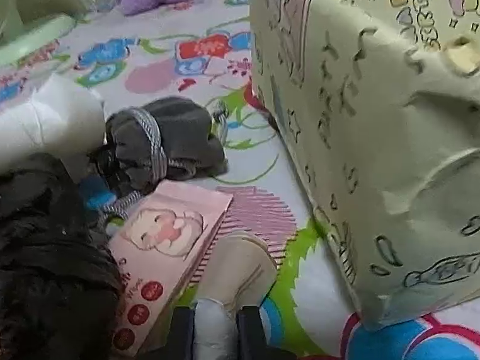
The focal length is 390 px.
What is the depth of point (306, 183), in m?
0.156
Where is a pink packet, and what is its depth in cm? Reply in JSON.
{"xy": [169, 229], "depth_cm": 16.5}
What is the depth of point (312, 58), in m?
0.100
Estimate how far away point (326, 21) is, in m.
0.084
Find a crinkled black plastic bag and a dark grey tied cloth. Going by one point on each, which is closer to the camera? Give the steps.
Crinkled black plastic bag: pixel (57, 283), depth ≈ 10.8 cm
Dark grey tied cloth: pixel (159, 140), depth ≈ 17.5 cm
Depths: 10.8 < 17.5
Closer: crinkled black plastic bag
